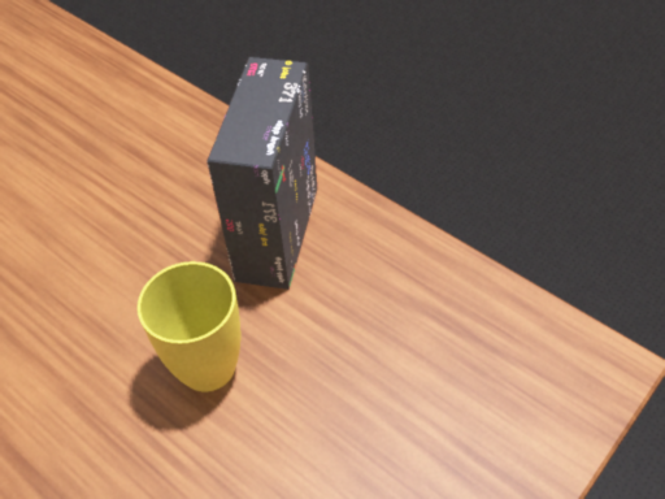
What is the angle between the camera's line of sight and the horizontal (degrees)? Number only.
52
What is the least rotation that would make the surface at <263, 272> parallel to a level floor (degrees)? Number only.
90
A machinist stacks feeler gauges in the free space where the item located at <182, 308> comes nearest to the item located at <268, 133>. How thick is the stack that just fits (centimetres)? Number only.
4
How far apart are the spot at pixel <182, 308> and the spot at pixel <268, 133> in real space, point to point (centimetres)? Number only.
11
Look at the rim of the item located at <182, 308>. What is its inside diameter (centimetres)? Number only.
5
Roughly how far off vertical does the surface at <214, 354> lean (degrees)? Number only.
3
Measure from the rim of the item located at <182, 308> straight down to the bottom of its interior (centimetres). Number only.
6
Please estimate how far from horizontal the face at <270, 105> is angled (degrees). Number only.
0
